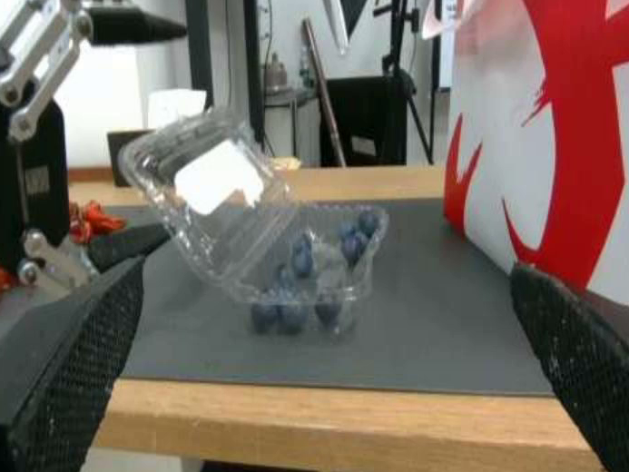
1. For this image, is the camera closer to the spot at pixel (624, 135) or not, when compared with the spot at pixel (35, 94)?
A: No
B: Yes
A
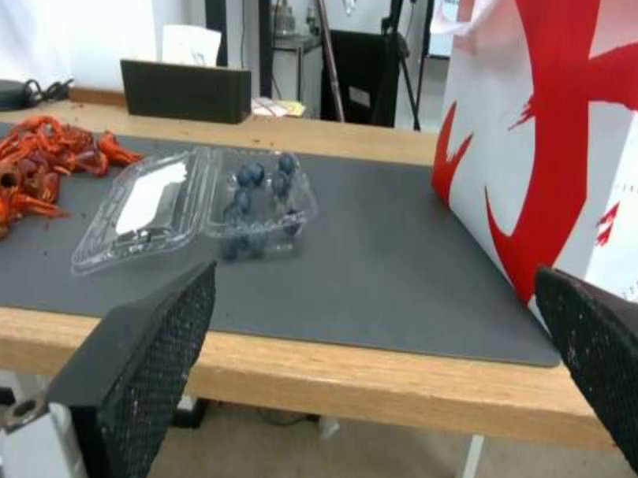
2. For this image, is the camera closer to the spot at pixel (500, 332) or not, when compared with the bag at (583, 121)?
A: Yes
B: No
B
